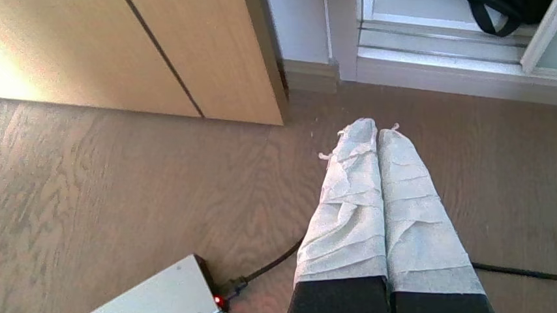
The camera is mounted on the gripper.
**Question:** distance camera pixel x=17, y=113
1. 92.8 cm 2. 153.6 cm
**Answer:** 1

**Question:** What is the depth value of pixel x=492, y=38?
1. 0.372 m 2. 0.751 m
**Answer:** 2

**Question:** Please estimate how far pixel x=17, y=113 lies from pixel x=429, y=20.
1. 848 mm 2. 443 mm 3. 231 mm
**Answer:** 1

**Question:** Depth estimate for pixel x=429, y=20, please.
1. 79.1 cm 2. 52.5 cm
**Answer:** 1

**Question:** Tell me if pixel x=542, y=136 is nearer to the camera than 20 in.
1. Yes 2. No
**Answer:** 2

